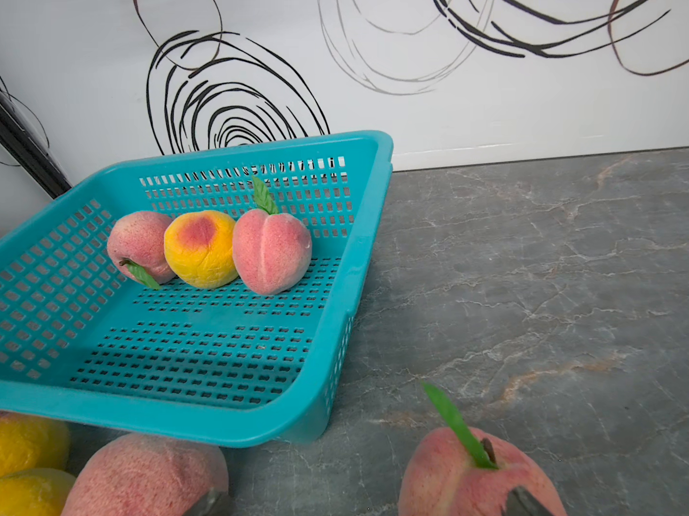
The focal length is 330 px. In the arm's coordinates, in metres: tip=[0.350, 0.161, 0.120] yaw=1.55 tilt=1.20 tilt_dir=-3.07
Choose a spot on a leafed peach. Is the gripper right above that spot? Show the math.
Leafed peach: at (460, 498)
Where the gripper would land: (404, 512)
Error right in the picture ≈ 0.025 m
Error up in the picture ≈ 0.002 m
Picture right, in the arm's axes = (cos(yaw), sin(yaw)) = (cos(1.55), sin(1.55)) = (0.021, 1.000)
Picture up, in the arm's axes = (-sin(yaw), cos(yaw)) = (-1.000, 0.021)
Move = error right × picture right + error up × picture up = 0.025 × (0.021, 1.000) + 0.002 × (-1.000, 0.021) = (-0.001, 0.025) m
New position = tip + move = (0.350, 0.161) + (-0.001, 0.025) = (0.349, 0.186) m
Length of the move = √((-0.001)² + 0.025²) = 0.025 m
Lined up (within 0.02 m)? 0.025 ≥ 0.02, so no
